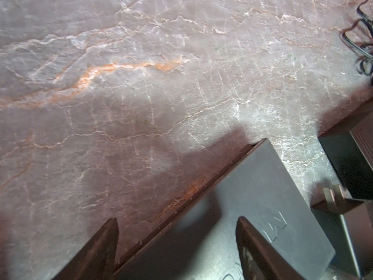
Q: Quick check: fingertips to the switch at <248, 190>, along the approach axis, how far in centimetres? Tell me briefly.
A: 2.4 cm ahead.
Q: How far must I translate sideways so my jaws align with the switch at <248, 190> in centimetres? Tell me briefly.
A: Around 5.1 cm right.
Q: Give the up/down error between the gripper's forward axis and the switch at <248, 190>, measured in the wrist camera view. Measure in centimetres. Answer in a sentence.
A: Nudge it 0.3 cm up.
